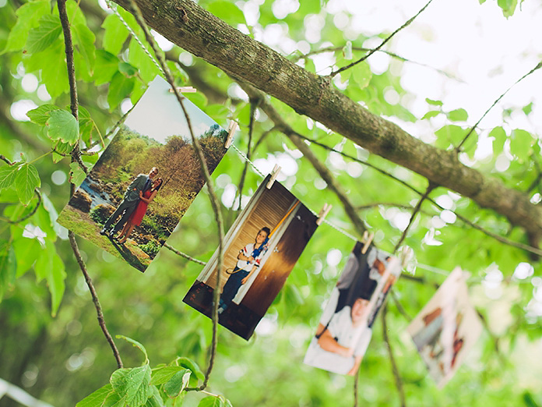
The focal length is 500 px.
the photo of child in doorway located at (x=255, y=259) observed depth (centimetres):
50
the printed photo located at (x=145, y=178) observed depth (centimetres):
44
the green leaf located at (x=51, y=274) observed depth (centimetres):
59
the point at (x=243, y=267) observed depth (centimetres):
50
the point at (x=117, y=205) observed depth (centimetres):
43
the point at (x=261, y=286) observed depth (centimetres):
51
